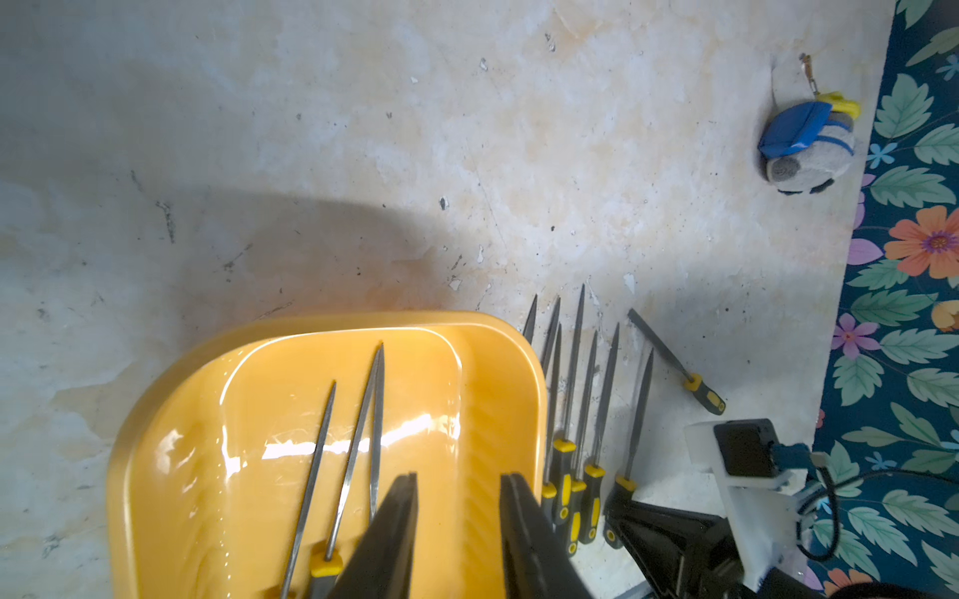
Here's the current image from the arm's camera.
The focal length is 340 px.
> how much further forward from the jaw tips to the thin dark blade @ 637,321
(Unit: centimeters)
I'd say 19 centimeters.
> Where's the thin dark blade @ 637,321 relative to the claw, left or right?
That's right.
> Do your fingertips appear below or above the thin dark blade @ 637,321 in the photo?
In the photo, the fingertips are below the thin dark blade @ 637,321.
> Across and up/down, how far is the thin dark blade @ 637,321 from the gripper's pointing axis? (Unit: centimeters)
You'd move 15 centimeters to the right and 6 centimeters down.
